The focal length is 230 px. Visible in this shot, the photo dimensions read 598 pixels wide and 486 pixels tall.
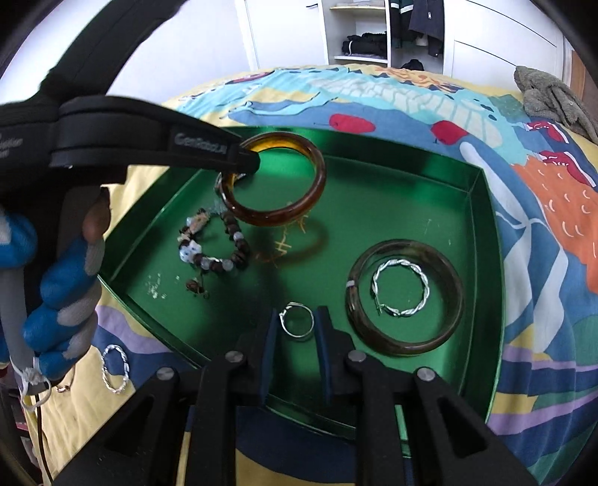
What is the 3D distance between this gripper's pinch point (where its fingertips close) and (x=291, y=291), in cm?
2.0

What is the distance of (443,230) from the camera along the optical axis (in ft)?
0.509

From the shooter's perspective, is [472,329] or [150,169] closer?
[472,329]

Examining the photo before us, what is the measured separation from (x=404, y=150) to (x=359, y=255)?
0.113 m

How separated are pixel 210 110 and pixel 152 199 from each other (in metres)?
0.327

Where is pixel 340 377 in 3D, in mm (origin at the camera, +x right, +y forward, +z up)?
(15, 70, -43)

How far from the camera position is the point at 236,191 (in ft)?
0.695

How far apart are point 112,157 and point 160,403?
2.79 inches

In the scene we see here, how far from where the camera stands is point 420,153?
172mm

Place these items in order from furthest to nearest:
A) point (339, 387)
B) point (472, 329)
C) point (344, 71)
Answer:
point (344, 71)
point (472, 329)
point (339, 387)

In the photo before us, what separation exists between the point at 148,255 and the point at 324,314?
17.0cm

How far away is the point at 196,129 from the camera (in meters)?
0.062

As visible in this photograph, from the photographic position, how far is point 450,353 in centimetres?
10.5

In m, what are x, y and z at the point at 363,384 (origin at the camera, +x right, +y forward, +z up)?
(0.021, 0.061, -0.041)

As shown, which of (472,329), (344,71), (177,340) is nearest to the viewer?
(472,329)

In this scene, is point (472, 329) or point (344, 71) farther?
point (344, 71)

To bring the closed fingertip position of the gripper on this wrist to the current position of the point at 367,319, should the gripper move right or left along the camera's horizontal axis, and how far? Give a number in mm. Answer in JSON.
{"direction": "right", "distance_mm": 39}

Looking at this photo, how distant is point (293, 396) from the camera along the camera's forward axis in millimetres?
108

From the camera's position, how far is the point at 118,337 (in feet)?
0.444

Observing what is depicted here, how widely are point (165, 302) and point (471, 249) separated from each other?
0.783 ft

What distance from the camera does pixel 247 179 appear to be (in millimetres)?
221

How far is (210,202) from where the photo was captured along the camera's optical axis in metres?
0.208

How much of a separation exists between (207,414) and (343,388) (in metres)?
0.043

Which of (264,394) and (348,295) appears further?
(348,295)

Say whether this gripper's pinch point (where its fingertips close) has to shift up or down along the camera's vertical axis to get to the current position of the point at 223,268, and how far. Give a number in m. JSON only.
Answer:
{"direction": "up", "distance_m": 0.025}

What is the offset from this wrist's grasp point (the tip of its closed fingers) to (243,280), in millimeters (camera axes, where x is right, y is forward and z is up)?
(-38, 26, 17)

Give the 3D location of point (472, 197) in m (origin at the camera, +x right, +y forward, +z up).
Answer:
(0.163, 0.161, 0.050)
